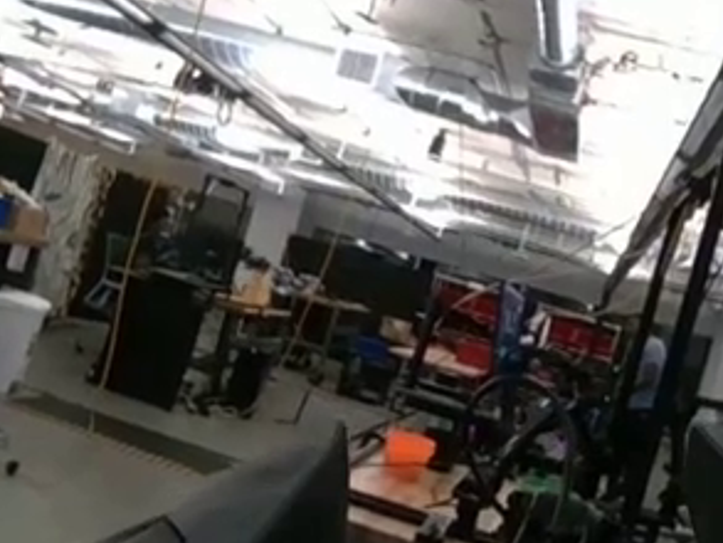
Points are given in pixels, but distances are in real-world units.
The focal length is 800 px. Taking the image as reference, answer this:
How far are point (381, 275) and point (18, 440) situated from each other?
276.2 cm

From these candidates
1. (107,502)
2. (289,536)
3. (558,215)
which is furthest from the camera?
(558,215)

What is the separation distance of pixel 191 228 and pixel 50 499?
2756 millimetres

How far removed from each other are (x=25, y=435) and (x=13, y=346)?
0.861m

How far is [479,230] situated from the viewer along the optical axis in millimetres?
6069

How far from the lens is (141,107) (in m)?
6.377

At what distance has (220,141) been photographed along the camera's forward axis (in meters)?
6.389

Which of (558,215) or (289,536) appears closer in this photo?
(289,536)

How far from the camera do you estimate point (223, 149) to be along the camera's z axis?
20.954ft

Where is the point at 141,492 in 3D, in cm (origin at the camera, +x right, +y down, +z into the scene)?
(-114.3, 116.8, 428.8)

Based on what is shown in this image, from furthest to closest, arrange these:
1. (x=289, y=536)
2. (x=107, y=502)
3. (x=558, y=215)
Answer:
1. (x=558, y=215)
2. (x=107, y=502)
3. (x=289, y=536)

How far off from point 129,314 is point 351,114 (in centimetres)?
222.3

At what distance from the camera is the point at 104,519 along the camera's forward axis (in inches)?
149.29

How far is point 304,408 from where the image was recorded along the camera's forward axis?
6297 mm

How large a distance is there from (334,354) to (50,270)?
2140mm

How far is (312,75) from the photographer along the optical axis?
602.2 centimetres

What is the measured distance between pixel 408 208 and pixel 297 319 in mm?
1205

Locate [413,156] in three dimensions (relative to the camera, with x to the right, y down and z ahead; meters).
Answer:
(0.412, -0.867, 6.166)

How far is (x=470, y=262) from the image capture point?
608.6cm

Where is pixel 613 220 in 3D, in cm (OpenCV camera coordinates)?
(187.8, -37.7, 581.4)

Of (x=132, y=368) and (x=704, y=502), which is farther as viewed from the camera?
(x=132, y=368)

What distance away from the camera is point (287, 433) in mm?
5998
